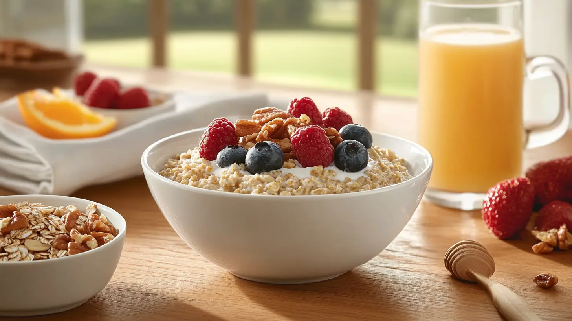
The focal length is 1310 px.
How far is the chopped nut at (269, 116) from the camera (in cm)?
70.6
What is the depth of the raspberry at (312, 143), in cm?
65.9
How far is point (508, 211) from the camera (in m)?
0.734
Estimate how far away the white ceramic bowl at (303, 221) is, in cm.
64.4
